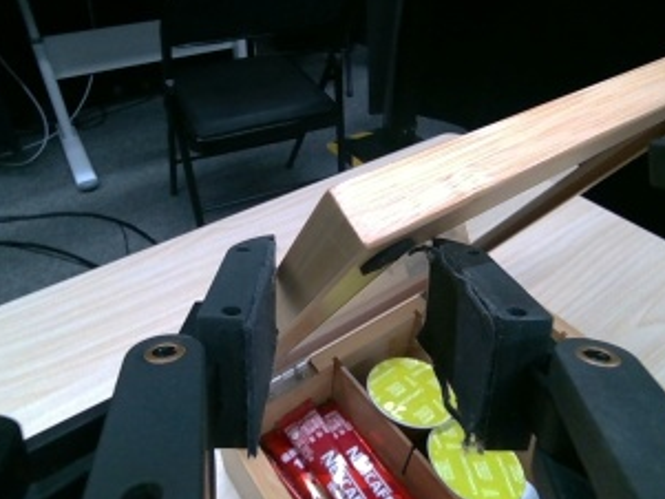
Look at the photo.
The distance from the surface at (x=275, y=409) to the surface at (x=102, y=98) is 2.17 m.
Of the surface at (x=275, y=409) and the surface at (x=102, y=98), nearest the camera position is the surface at (x=275, y=409).
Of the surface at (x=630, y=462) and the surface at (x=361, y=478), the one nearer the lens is the surface at (x=630, y=462).
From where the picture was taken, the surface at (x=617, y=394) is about 0.06 m away.
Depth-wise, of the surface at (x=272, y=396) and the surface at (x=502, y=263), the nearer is the surface at (x=272, y=396).
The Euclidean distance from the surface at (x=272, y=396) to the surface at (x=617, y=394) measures 0.24 m.
